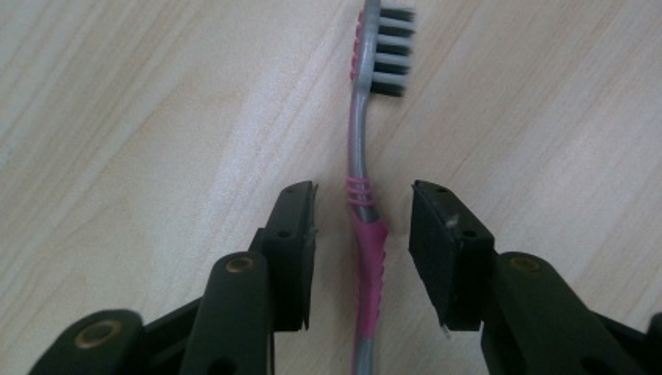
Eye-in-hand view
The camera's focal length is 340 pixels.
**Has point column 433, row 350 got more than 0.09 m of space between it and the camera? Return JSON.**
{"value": true}

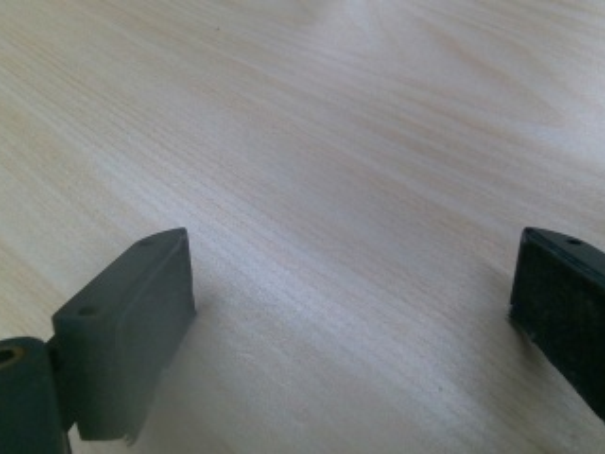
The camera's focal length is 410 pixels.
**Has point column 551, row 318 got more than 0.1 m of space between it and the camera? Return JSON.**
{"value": false}

